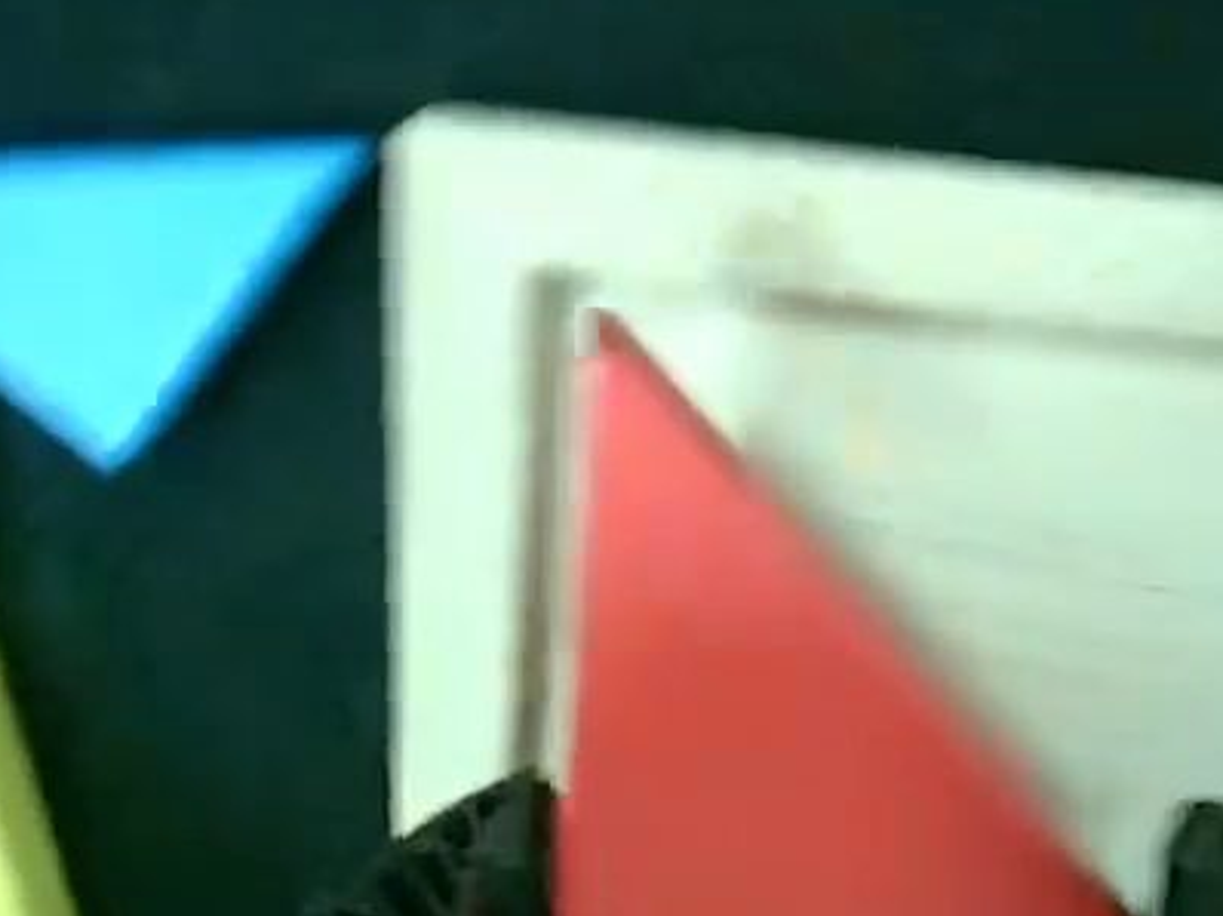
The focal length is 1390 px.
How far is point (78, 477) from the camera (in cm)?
13.1
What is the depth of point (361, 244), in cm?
12.0
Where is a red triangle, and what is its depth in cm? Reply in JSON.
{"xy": [825, 911], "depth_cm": 12.2}
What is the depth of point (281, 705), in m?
0.139
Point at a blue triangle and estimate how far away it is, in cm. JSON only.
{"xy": [87, 275], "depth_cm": 11.9}
